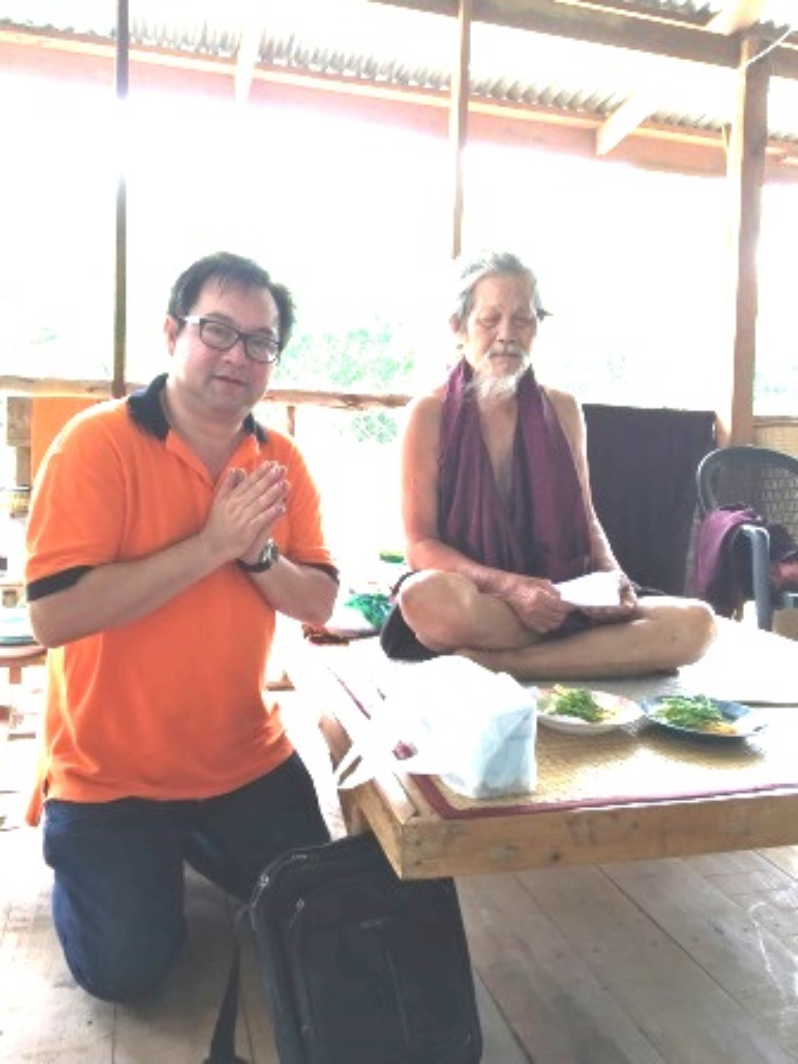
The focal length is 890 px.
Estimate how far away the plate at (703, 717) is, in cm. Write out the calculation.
Endpoints: (641, 707), (764, 725)
Real span ≈ 19.7 cm
Span in pixels = √((764 - 641)² + (725 - 707)²) = 124 px
Distance = focal length · real span / span in pixels = 890 · 19.7 / 124 = 141.4 cm
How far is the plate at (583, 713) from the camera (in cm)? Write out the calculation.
Endpoints: (537, 707), (642, 716)
Real span ≈ 17.0 cm
Span in pixels = √((642 - 537)² + (716 - 707)²) = 105 px
Distance = focal length · real span / span in pixels = 890 · 17.0 / 105 = 144.1 cm
